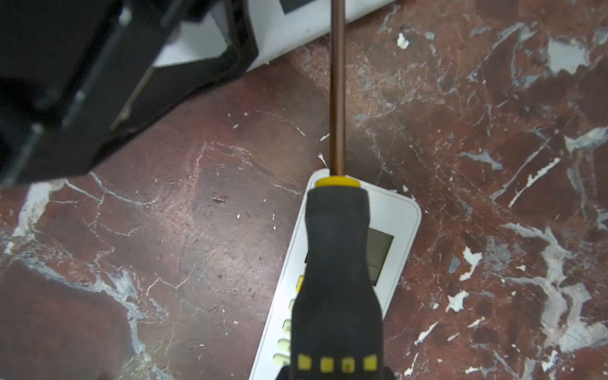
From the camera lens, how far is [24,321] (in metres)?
0.169

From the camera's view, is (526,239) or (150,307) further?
(150,307)

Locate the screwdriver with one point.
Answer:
(339, 311)

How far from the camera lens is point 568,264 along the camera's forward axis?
0.455 ft

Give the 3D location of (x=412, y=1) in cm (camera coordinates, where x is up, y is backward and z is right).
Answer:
(8.0, -13.5, 5.0)

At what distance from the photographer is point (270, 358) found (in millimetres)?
140

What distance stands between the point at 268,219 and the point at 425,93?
97mm

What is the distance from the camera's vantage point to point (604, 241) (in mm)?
136

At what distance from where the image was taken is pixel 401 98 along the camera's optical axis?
139mm

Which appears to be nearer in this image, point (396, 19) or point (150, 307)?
point (396, 19)

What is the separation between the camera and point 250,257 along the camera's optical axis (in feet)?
0.505

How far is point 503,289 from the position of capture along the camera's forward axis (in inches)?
5.64

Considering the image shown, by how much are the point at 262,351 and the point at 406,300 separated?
7.9 cm

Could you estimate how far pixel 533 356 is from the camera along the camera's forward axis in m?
0.145

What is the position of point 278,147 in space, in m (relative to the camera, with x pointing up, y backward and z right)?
(0.019, -0.147, -0.012)

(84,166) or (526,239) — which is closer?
(84,166)

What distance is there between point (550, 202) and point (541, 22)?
0.080m

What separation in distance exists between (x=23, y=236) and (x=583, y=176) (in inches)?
11.40
